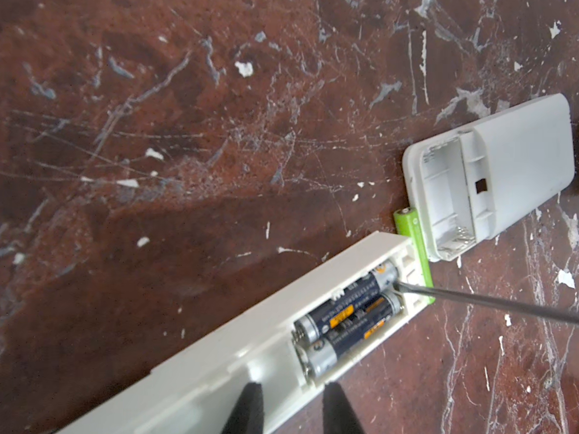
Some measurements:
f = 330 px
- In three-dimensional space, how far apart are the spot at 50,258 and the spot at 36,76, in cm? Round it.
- 5 cm
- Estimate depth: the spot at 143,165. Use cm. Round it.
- 10 cm
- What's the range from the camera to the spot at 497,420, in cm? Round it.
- 20 cm
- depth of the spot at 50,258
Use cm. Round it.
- 9 cm
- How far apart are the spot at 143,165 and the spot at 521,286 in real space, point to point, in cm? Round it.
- 23 cm
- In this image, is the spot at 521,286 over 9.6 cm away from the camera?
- Yes
